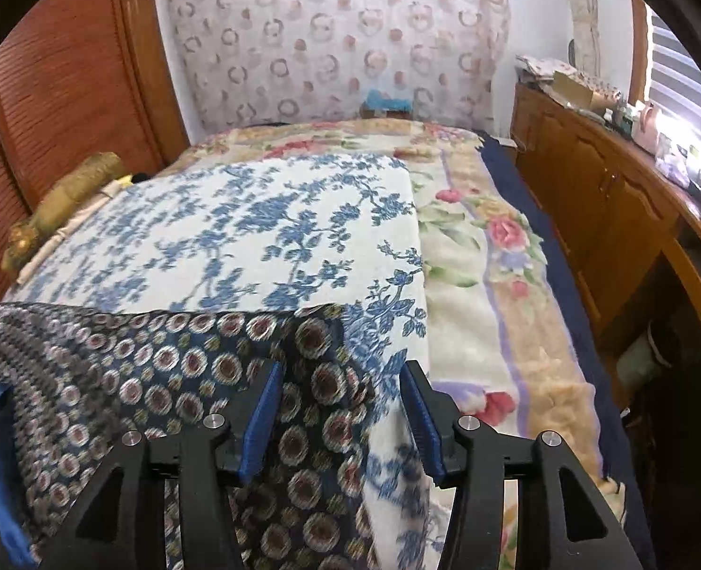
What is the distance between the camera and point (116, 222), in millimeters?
314 mm

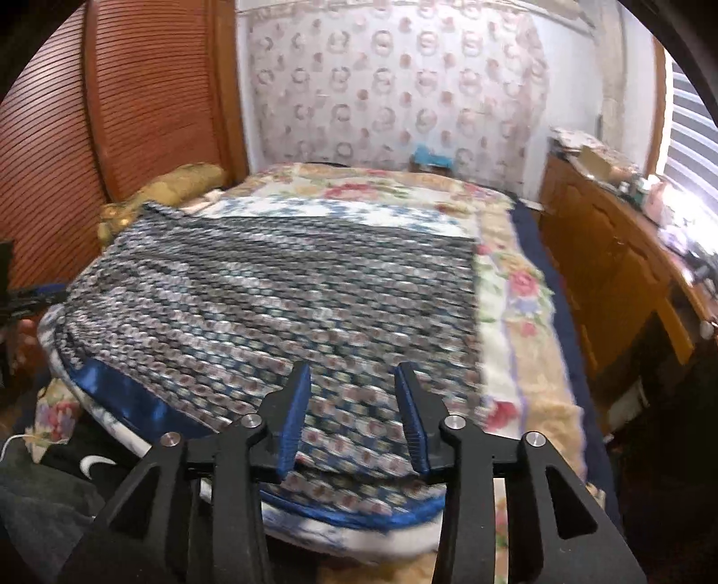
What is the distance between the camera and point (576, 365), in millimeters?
506 mm

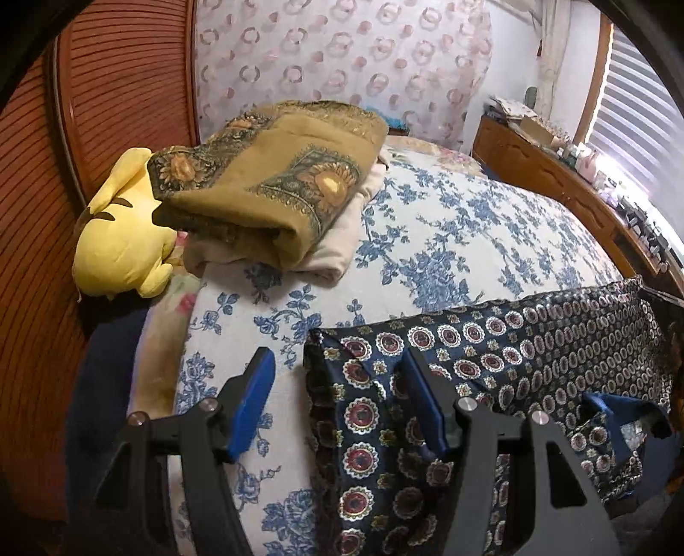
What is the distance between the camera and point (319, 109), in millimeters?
311 mm

